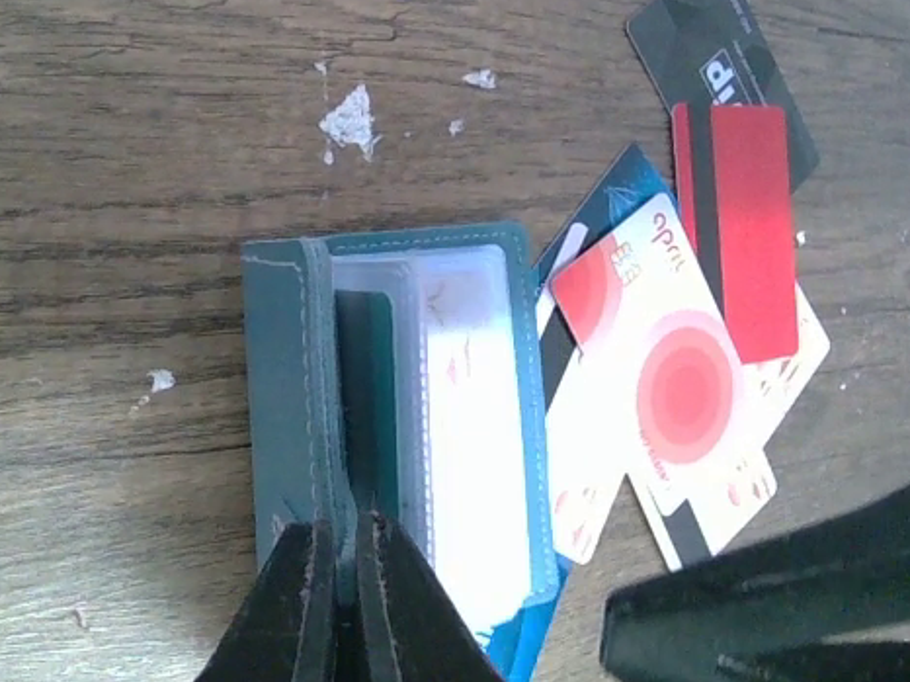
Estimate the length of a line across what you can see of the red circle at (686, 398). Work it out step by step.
Physical size ~ 4.8 cm
Endpoints: (677, 464), (698, 313)
Size in pixels = sqrt((698 - 677)**2 + (464 - 313)**2) = 152 px
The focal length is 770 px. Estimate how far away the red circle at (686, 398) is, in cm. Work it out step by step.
Depth = focal length * physical size / size in pixels = 770 * 4.8 / 152 = 24.3 cm
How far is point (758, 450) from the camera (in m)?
0.255
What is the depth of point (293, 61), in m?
0.186
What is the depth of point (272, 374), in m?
0.113
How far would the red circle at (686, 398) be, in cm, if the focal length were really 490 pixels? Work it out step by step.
Depth = focal length * physical size / size in pixels = 490 * 4.8 / 152 = 15.5 cm
